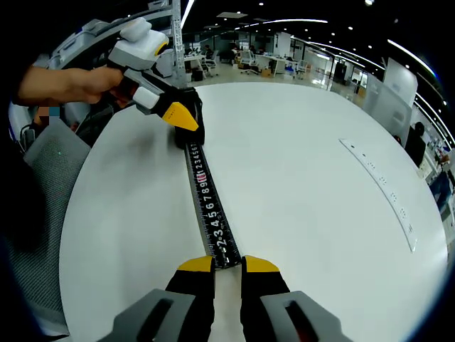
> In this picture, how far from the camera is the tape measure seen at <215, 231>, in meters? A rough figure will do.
About 0.13 meters.
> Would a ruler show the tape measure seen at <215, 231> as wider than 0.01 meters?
Yes.
